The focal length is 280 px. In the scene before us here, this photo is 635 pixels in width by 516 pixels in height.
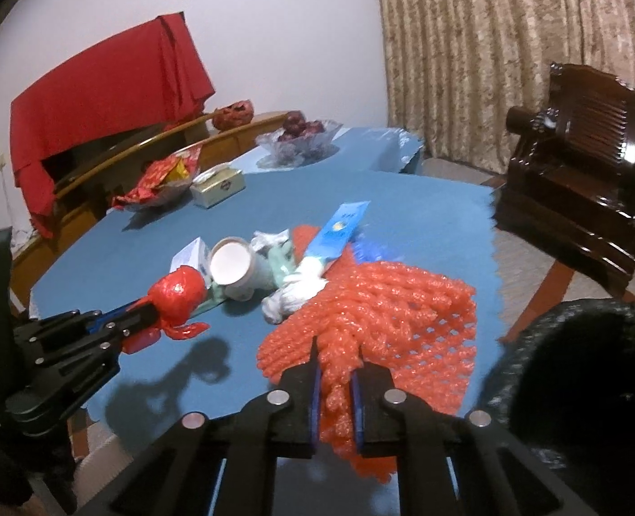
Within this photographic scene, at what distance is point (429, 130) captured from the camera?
6.965ft

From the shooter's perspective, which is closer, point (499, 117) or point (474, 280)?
point (474, 280)

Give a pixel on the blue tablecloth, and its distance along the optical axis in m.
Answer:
(380, 200), 0.494 m

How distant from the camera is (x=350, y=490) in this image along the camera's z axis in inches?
5.94

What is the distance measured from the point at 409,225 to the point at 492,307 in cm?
19.5

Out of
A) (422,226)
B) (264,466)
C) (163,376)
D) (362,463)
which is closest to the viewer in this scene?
(264,466)

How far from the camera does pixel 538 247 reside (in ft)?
3.353

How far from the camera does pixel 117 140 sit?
3.690ft

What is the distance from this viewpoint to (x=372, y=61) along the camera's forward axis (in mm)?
2030

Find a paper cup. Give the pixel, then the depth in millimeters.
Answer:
(233, 267), 283 millimeters

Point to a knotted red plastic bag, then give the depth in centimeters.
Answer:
(179, 298), 18.9 centimeters

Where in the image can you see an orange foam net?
(389, 321)

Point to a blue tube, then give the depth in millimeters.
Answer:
[342, 229], 336 millimeters

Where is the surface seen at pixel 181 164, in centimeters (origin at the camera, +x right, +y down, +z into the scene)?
(-39.8, -27.4, 70.8)

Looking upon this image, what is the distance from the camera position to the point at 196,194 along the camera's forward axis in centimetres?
63.6

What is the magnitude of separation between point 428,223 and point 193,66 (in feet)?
4.775

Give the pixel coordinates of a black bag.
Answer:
(605, 371)

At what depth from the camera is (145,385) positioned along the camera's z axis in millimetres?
254

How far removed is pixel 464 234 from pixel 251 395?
362 millimetres

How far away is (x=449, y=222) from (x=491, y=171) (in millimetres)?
1954

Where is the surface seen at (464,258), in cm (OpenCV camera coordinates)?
(19.6, -0.1, 33.5)

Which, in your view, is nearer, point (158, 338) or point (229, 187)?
point (158, 338)

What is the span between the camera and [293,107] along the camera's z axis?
6.077 ft
